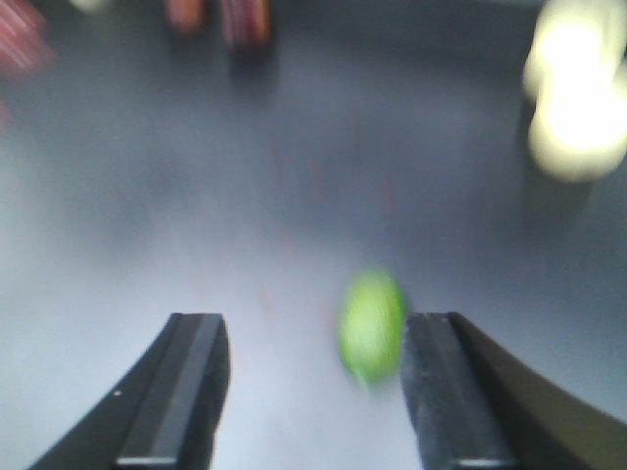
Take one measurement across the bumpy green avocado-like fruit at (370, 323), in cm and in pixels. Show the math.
Actual span ≈ 9.1 cm
Edges: (362, 382), (379, 269)
Span in pixels = √((379 - 362)² + (382 - 269)²) = 114 px
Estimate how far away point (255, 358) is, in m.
0.38
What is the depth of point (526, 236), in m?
0.40
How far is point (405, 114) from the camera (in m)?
0.47
